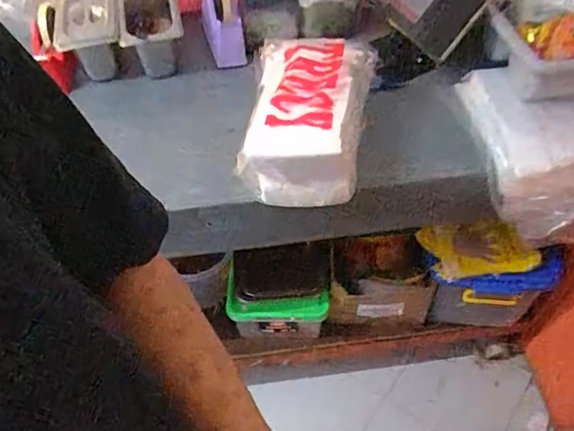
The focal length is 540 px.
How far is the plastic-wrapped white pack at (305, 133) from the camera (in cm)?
84.6
